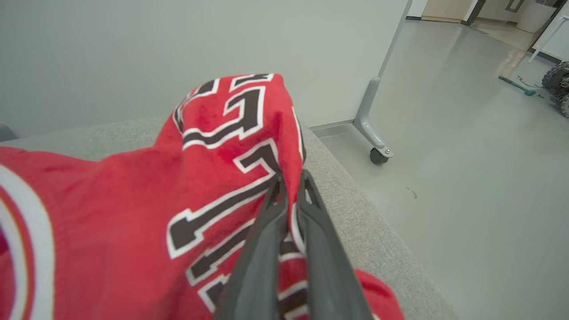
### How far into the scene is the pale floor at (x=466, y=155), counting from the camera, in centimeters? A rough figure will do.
86 cm.

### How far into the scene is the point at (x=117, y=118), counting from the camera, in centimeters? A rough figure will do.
48 cm.

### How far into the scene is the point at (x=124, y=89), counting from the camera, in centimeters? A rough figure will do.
44 cm.

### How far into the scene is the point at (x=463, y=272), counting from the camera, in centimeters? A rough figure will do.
53 cm.

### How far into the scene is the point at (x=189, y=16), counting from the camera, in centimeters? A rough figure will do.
41 cm.

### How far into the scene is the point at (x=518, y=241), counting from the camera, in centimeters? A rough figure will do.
60 cm.

